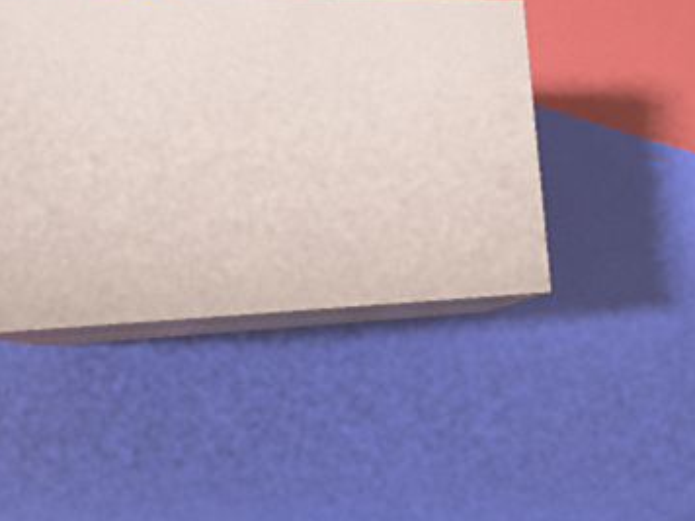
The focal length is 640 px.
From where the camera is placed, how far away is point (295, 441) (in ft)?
0.442

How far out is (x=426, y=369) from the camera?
140 millimetres

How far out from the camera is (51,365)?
0.134 meters

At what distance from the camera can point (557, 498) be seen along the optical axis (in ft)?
0.448

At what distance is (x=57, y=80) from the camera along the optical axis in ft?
0.351

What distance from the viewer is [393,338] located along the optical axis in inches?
5.52

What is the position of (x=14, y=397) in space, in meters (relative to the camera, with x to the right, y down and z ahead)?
(-0.065, 0.028, 0.132)

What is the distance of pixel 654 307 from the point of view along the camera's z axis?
146 millimetres

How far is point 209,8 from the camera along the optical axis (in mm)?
111
